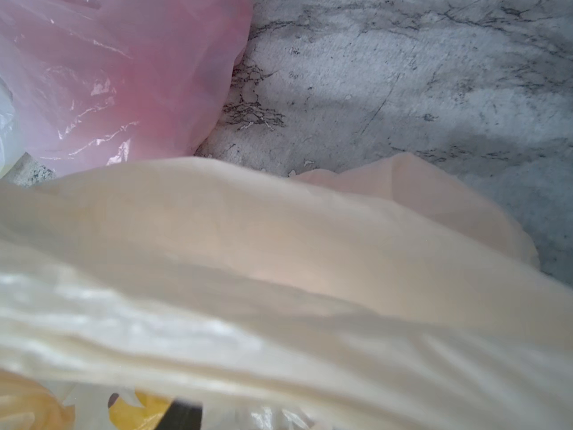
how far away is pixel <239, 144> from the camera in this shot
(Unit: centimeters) Approximately 28.0 cm.
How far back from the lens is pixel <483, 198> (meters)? Around 0.202 m.
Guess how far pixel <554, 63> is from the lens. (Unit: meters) Depth: 0.217 m.
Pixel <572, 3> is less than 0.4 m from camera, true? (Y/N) Y
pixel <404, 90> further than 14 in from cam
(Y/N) N
